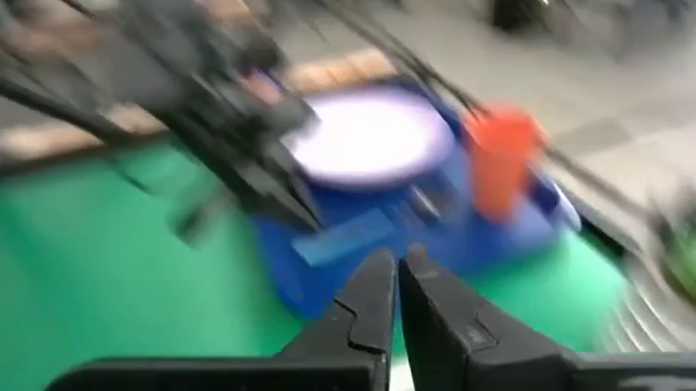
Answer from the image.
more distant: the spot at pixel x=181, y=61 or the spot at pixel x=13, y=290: the spot at pixel x=13, y=290
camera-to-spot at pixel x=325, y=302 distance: 41.1 centimetres
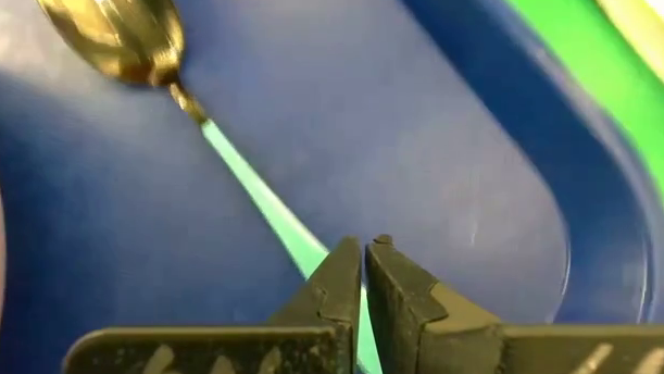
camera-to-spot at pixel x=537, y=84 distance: 12.4 centimetres
